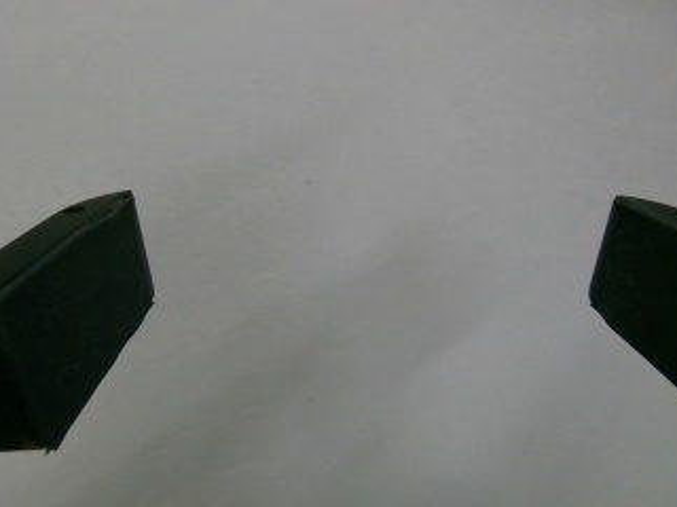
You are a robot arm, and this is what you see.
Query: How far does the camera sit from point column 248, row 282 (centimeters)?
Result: 16.6 cm or so.
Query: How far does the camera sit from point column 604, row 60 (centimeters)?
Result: 23.9 cm or so.
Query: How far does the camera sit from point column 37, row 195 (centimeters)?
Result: 17.4 cm or so.
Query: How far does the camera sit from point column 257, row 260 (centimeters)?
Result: 17.0 cm or so.
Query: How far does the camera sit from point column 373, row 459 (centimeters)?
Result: 14.3 cm or so.
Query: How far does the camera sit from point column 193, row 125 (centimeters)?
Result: 19.6 cm or so.
